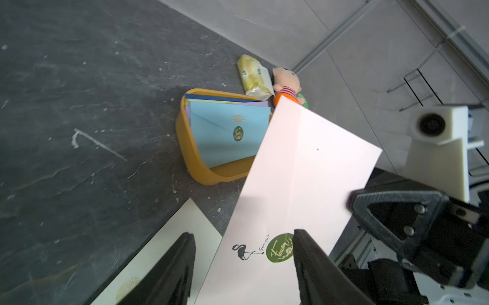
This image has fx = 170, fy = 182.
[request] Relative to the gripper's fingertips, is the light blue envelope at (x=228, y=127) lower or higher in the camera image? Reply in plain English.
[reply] In the camera image, the light blue envelope at (x=228, y=127) appears higher than the gripper's fingertips.
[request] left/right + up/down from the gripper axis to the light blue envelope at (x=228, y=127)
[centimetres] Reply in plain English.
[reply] Aligning the claw with the light blue envelope at (x=228, y=127) in the end effector's frame takes 2.9 centimetres to the left and 2.9 centimetres down.
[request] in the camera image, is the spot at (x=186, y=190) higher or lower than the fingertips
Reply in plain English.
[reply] The spot at (x=186, y=190) is higher in the camera image.
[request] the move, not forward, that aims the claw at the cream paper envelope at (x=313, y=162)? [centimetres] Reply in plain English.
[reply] Shift 5.5 centimetres to the right and 1.7 centimetres up.
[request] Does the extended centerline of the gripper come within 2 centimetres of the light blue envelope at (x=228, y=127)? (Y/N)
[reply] N.
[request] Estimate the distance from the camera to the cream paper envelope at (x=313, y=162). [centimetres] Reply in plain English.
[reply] The cream paper envelope at (x=313, y=162) sits about 13.4 centimetres away.
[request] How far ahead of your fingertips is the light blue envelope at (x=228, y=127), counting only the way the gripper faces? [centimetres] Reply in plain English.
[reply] 24.2 centimetres from the fingertips.
